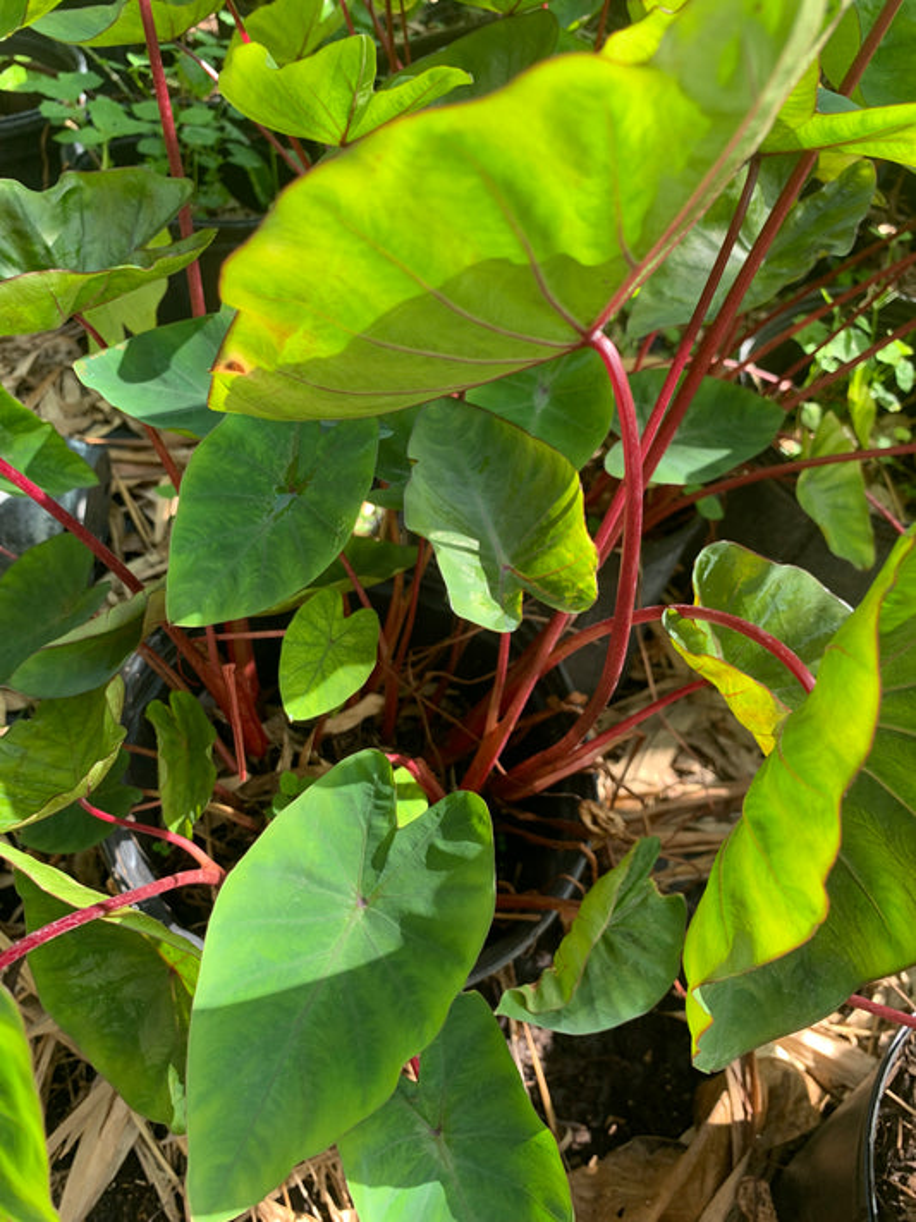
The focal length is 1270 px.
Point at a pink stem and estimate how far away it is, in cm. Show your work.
Pixel: (751, 636)
Edge pixels: (645, 609), (813, 676)
Size in the image = sqrt((813 - 645)**2 + (676 - 609)**2) = 181 px
Actual size ~ 8.1 cm
Distance = focal length * actual size / size in the image = 1270 * 8.1 / 181 = 56.8 cm
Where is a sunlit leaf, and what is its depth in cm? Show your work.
Pixel: (497, 516)
Edge pixels: (430, 404), (561, 609)
Size in the image = sqrt((561 - 430)**2 + (609 - 404)**2) = 243 px
Actual size ~ 12.2 cm
Distance = focal length * actual size / size in the image = 1270 * 12.2 / 243 = 63.8 cm
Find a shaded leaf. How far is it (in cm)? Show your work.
Pixel: (786, 251)
Edge pixels: (628, 320), (873, 177)
Size in the image = sqrt((873 - 628)**2 + (320 - 177)**2) = 284 px
Actual size ~ 17.9 cm
Distance = focal length * actual size / size in the image = 1270 * 17.9 / 284 = 80.0 cm
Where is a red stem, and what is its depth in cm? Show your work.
Pixel: (583, 753)
Edge pixels: (500, 796), (705, 683)
Size in the image = sqrt((705 - 500)**2 + (796 - 683)**2) = 234 px
Actual size ~ 14.6 cm
Distance = focal length * actual size / size in the image = 1270 * 14.6 / 234 = 79.2 cm
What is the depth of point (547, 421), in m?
0.736
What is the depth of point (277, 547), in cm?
64.6
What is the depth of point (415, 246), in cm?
45.4
